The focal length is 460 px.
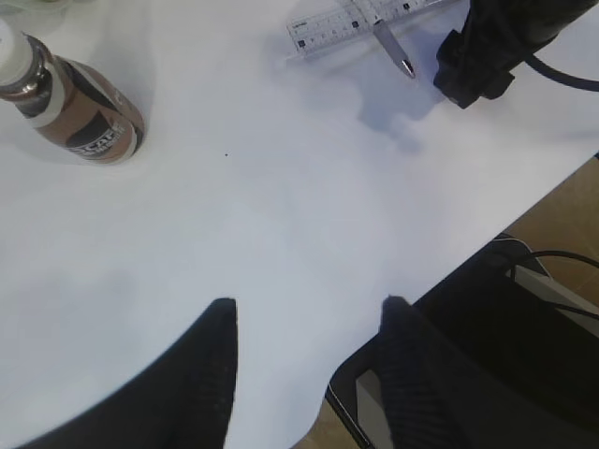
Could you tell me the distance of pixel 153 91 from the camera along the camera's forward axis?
389 millimetres

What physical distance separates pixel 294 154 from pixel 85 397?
0.252 metres

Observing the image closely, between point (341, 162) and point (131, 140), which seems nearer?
point (131, 140)

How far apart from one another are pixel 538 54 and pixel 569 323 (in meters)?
0.374

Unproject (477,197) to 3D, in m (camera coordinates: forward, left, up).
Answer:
(0.389, -0.150, 0.009)

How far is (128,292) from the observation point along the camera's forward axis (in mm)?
371

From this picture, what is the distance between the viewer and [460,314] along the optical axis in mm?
685

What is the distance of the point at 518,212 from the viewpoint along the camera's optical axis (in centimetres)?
38.8

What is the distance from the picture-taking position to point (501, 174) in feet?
1.285

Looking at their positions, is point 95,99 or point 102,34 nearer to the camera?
point 95,99

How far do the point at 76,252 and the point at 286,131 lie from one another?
0.196 m

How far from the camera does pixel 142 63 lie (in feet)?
1.283

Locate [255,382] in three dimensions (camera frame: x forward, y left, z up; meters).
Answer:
(0.367, 0.035, -0.138)

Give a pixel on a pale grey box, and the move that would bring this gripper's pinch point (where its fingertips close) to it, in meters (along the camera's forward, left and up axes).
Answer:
[561,292], offset (0.673, -0.444, -0.111)

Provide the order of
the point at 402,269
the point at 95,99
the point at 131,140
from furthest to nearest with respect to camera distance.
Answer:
the point at 402,269 > the point at 131,140 > the point at 95,99

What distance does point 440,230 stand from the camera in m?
0.385

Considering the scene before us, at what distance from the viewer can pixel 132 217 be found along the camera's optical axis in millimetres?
377

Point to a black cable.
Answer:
[553,253]

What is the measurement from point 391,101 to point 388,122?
18mm
